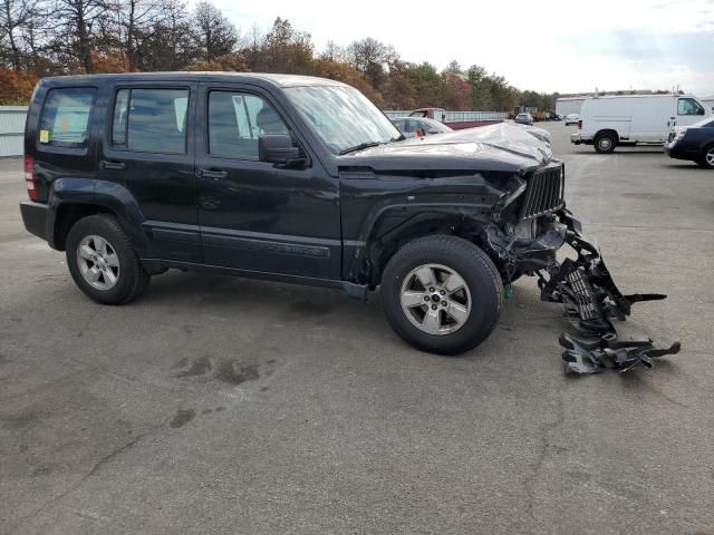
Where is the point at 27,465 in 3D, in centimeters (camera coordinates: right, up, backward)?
(-163, -98, -304)

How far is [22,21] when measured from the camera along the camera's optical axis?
31.3m

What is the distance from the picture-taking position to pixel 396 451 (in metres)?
3.13

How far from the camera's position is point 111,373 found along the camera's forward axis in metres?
4.11

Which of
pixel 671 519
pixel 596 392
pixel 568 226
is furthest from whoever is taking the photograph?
pixel 568 226

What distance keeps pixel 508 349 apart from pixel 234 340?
204 centimetres

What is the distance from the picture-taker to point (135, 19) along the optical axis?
38156 mm

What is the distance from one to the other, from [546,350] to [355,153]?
202 cm

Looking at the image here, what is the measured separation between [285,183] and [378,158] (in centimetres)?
75

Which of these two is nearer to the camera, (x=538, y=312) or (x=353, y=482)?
(x=353, y=482)

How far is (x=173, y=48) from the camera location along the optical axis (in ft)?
143

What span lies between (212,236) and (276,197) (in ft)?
2.23

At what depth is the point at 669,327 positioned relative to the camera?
15.8ft

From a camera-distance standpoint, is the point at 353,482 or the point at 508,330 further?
the point at 508,330

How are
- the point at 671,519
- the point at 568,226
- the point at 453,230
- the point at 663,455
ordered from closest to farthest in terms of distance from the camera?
the point at 671,519
the point at 663,455
the point at 453,230
the point at 568,226

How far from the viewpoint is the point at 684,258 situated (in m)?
7.02

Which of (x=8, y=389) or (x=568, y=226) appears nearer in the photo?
(x=8, y=389)

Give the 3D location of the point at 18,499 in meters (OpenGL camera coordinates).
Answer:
(-1.53, -1.05, -2.77)

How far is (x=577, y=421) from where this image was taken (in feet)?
11.2

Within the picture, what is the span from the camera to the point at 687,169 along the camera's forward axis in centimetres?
1733

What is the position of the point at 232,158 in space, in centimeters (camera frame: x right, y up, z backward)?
(-96, 84, -476)

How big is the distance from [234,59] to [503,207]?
4848 cm

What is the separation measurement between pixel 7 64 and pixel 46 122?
32.0 m
